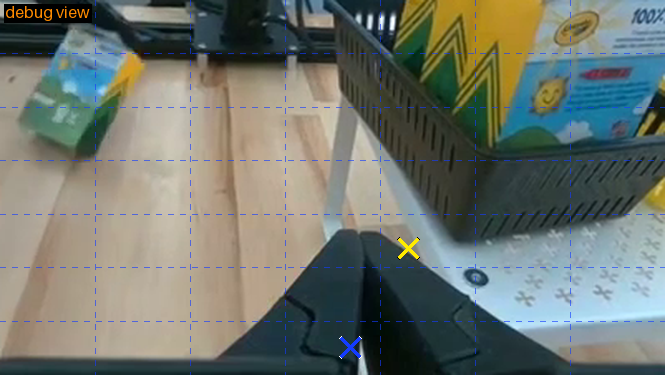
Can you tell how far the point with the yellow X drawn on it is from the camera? Somewhere near 41.9 centimeters.
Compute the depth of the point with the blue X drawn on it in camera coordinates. 6.4 centimeters from the camera.
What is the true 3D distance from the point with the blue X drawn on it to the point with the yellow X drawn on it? My estimate is 36.0 centimeters.
